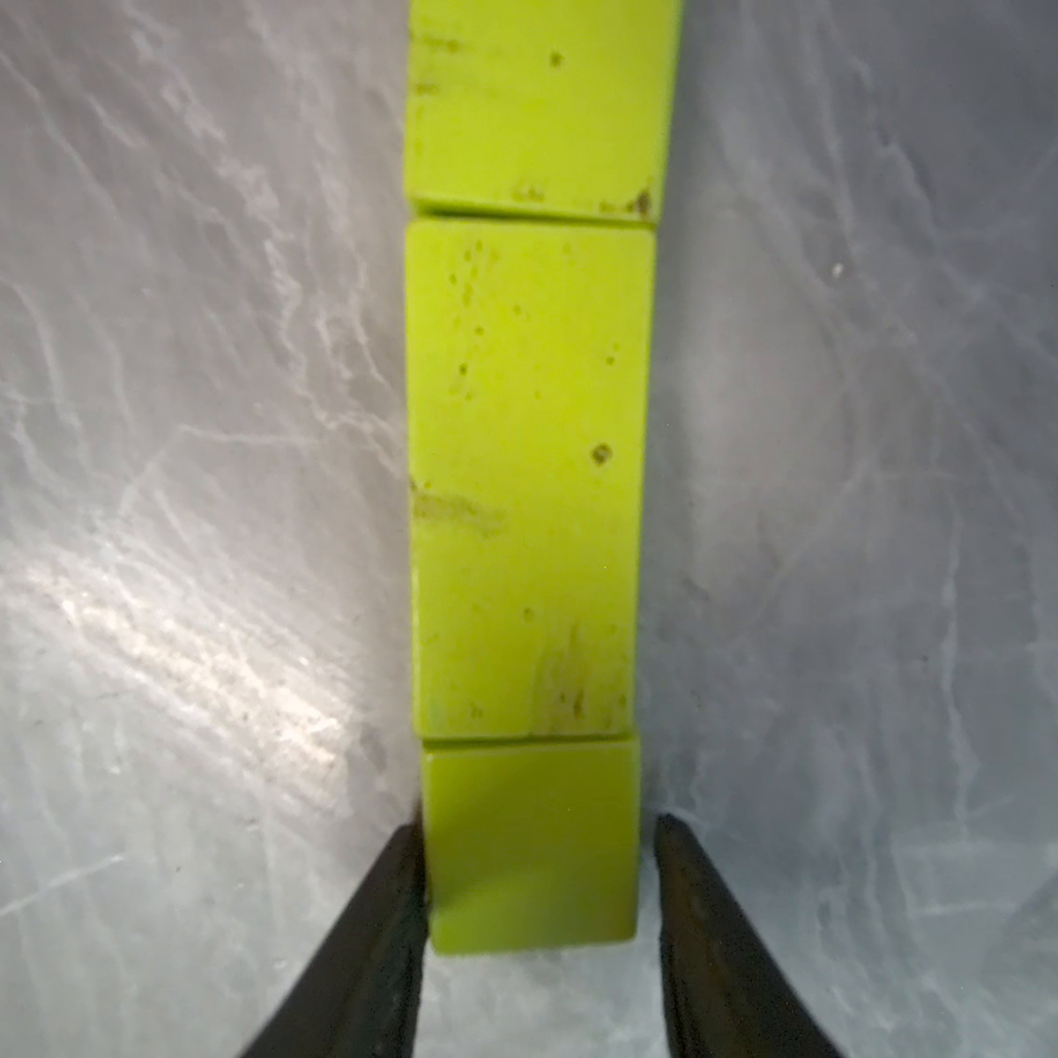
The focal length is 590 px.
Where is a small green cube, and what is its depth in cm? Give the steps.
Location: (530, 853)
Edges: (426, 851), (640, 840)
Apparent size = √((640 − 426)² + (851 − 840)²) = 214 px
Physical size ≈ 3.0 cm
Depth = focal length × physical size / apparent size = 590 × 3.0 / 214 = 8.3 cm
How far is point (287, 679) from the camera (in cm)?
9.2
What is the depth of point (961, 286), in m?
0.09
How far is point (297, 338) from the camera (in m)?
0.08
